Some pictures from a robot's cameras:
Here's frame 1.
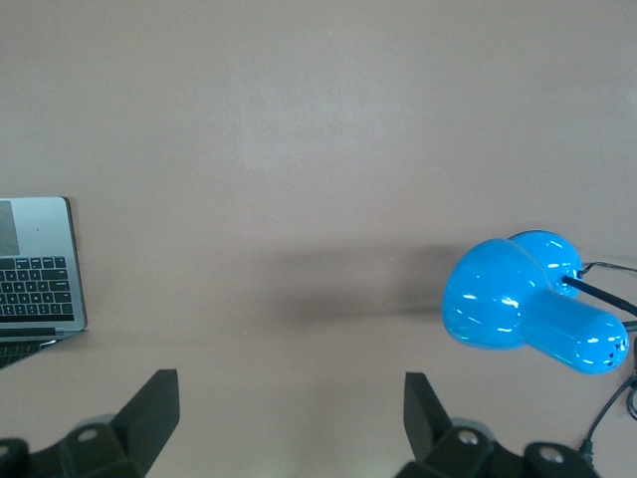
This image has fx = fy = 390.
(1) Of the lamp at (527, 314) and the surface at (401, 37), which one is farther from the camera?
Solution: The surface at (401, 37).
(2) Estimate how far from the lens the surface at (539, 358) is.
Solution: Around 609mm.
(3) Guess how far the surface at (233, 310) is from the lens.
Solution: Around 604mm.
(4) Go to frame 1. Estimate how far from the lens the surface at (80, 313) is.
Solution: Around 602mm.
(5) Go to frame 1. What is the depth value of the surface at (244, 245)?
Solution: Around 586mm.
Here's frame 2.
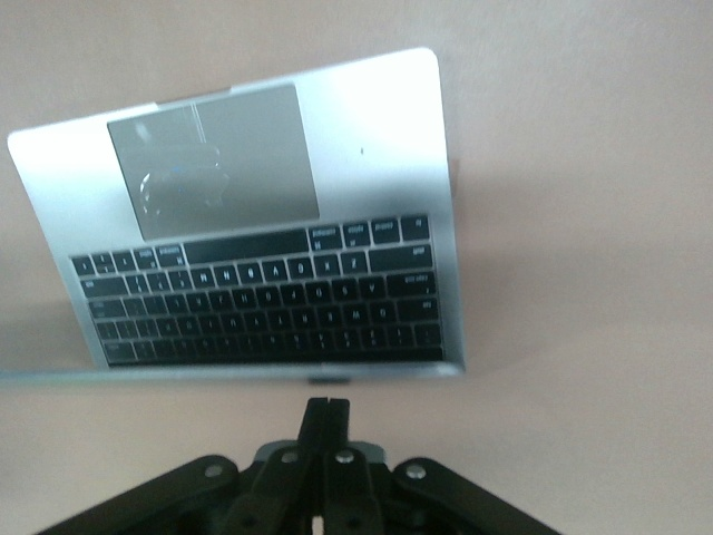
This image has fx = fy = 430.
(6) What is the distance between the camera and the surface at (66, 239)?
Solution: Around 325mm.
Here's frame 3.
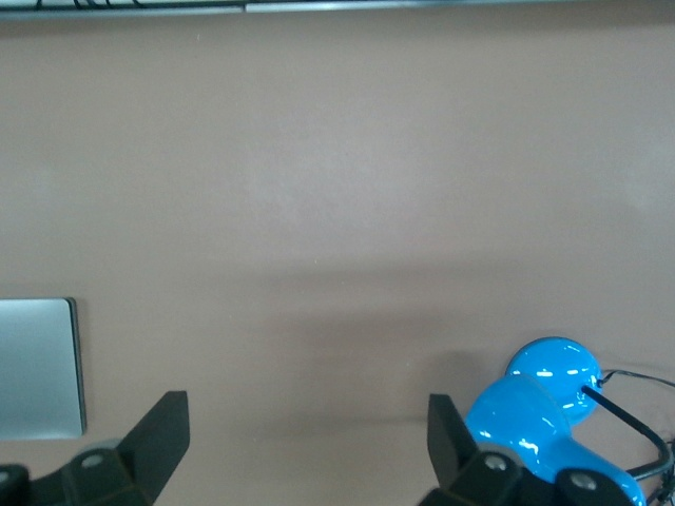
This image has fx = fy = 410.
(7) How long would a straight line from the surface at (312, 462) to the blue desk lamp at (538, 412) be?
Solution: Around 371mm.
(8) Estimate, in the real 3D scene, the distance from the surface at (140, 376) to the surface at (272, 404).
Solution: Around 200mm.
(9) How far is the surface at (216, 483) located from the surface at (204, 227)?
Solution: Around 391mm.
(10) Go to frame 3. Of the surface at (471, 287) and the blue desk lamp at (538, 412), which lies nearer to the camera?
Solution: The blue desk lamp at (538, 412).
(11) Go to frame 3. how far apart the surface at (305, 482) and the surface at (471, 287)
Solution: Around 389mm.
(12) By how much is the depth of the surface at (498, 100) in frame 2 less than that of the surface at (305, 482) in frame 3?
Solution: 372mm.
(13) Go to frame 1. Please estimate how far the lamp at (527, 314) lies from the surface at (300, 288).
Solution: Around 337mm.
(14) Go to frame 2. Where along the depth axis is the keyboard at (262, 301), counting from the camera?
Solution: Around 309mm.
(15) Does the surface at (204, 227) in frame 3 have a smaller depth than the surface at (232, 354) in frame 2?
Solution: No.
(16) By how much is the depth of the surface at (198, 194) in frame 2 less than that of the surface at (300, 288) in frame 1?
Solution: 304mm.
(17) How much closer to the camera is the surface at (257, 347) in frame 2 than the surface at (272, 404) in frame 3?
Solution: 285mm.
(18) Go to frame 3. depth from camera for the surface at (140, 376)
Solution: Around 604mm.
